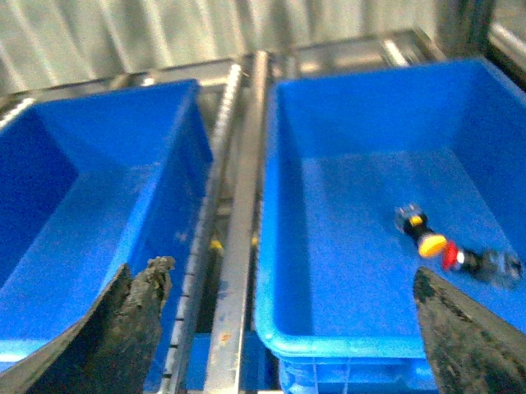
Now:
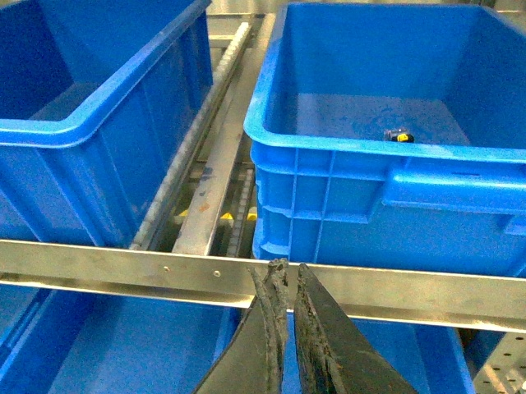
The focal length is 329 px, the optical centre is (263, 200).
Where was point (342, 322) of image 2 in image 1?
on the gripper
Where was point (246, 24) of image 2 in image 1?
[237, 67]
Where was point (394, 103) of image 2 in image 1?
[402, 157]
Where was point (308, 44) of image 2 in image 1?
[305, 114]
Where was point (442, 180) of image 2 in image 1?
hidden
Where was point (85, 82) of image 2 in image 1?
[91, 172]
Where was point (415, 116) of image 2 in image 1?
[425, 174]
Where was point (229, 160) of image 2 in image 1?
[243, 265]
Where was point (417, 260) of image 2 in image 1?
out of view
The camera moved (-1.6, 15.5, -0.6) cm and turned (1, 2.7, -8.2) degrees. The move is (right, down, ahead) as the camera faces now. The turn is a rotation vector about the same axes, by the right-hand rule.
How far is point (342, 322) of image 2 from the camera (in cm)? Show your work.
Same point in image 1: it moves with the camera, so can't triangulate
Depth ~ 7.3 cm
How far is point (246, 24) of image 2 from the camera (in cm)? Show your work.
Same point in image 1: (237, 67)
Lens distortion: small
With the camera's turn undone = (237, 67) rotated by (-1, -2.7, 8.2) degrees = (240, 70)
Shift in y = 70 - 24 = 46 px
Pixels from centre = 70 - 200 = -130 px
Depth = (focal length * move down - pixels from centre * move ahead) / shift = (329 * 15.5 - (-130) * (-0.6)) / 46 = (5099.5 - 78) / 46 = 5021.5 / 46 = 109.2 cm
